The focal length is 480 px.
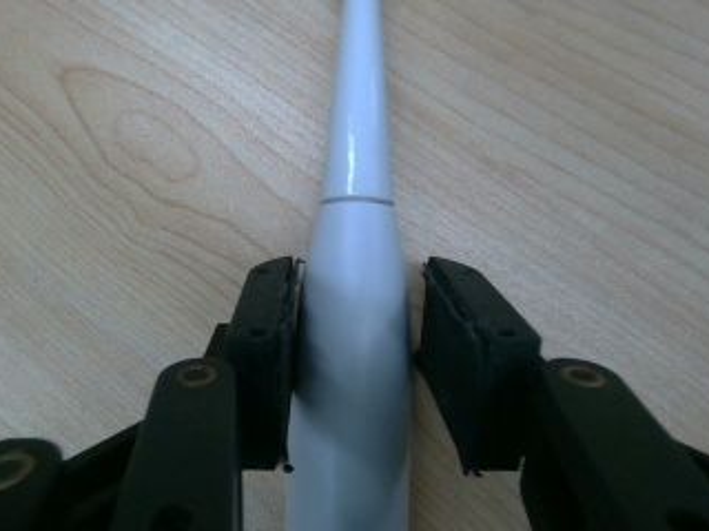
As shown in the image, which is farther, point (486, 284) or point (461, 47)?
point (461, 47)

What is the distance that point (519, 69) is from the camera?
0.117 metres

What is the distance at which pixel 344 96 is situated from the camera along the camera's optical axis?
0.300 feet

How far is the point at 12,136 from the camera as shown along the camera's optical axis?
117 millimetres

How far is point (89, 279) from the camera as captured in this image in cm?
11.4

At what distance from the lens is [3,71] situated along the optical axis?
118 millimetres

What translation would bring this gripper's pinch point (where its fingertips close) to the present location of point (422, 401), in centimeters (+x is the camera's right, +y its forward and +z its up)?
(1.3, -0.9, -2.3)

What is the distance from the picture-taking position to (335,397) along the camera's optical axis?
0.083 m

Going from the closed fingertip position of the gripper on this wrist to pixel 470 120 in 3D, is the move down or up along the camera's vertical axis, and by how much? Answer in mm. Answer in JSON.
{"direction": "up", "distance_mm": 41}

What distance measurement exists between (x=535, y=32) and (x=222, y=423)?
0.112 metres

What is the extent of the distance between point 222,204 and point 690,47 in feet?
0.378

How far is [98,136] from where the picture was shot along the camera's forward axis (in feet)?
0.383

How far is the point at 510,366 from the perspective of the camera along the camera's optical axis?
7.0cm

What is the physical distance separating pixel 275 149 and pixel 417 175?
1.37 inches

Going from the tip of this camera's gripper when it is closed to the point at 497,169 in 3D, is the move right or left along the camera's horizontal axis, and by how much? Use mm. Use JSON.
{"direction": "right", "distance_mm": 32}

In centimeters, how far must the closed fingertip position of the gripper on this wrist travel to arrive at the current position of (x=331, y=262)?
2.8

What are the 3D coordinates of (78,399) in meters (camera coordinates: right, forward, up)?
(-0.067, 0.112, -0.033)

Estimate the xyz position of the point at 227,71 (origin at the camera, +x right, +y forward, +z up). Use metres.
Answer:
(-0.032, 0.118, 0.048)

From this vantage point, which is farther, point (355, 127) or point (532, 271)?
point (532, 271)

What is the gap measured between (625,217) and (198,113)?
10.4 centimetres

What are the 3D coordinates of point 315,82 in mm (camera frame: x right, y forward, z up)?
(-10, 117, 45)

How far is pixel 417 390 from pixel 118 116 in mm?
98

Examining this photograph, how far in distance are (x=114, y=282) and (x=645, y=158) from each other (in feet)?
0.423

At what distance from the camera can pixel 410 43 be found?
0.385 ft

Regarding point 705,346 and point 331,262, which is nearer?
point 331,262
